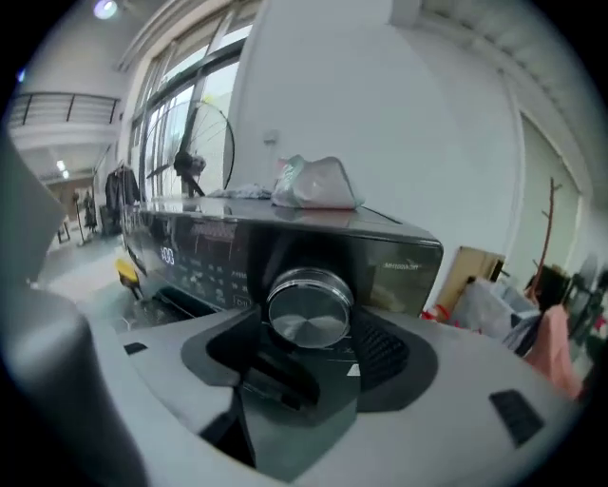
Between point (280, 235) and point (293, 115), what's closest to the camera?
point (280, 235)
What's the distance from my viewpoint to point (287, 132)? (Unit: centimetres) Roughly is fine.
approximately 87 centimeters
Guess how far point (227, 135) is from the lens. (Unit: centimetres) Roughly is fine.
approximately 92 centimeters
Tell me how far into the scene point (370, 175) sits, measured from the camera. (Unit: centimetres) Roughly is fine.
approximately 86 centimeters
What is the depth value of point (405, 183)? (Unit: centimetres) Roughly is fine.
approximately 82 centimeters
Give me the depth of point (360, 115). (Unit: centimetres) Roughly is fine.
approximately 74 centimeters
